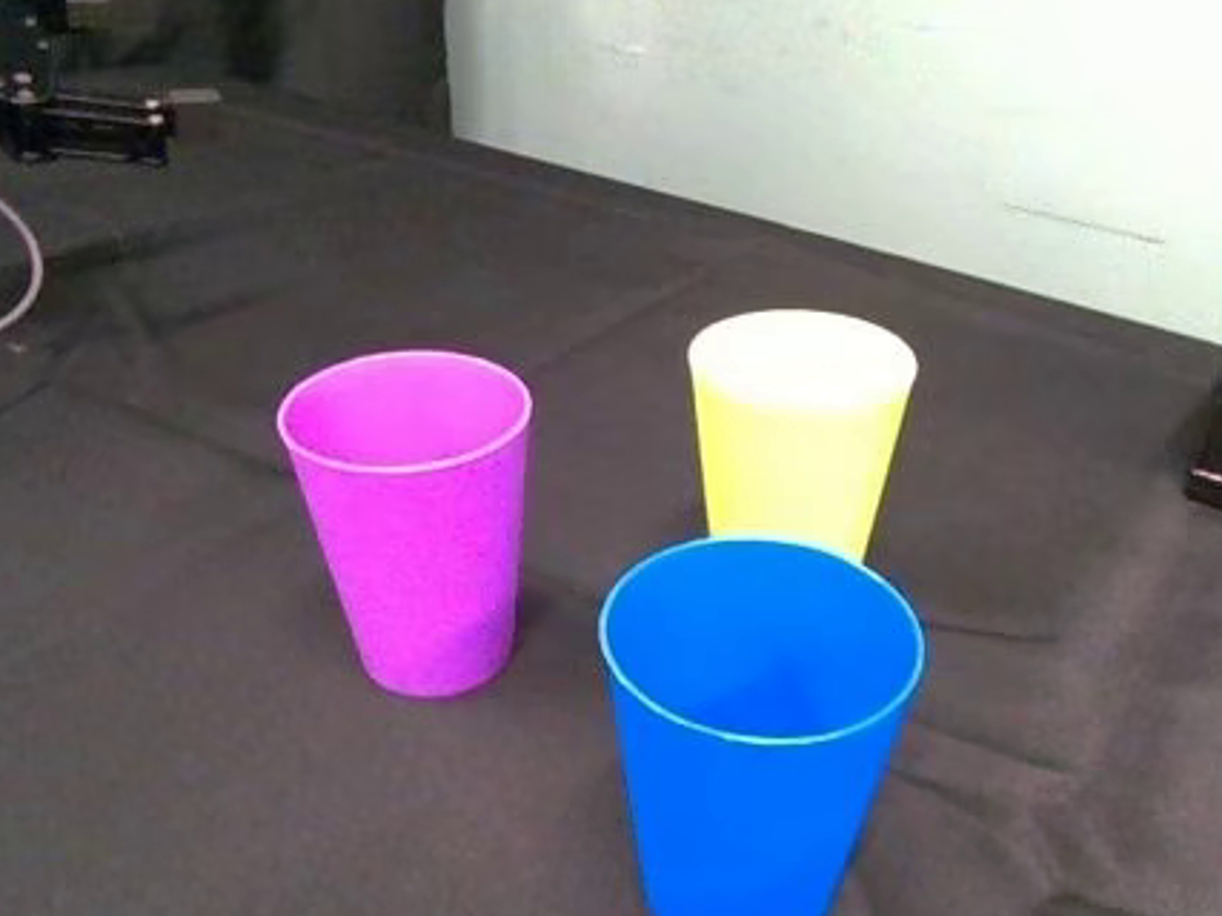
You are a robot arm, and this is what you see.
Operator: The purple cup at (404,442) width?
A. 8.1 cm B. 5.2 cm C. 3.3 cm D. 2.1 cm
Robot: B
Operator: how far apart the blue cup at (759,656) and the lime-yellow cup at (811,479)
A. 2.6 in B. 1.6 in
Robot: A
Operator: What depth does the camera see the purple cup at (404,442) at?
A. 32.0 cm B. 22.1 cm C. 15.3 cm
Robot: A
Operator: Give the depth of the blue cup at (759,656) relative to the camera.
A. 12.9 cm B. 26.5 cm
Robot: B
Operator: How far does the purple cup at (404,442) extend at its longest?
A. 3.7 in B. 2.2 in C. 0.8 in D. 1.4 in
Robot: A
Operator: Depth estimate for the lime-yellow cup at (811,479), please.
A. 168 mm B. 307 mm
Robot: B
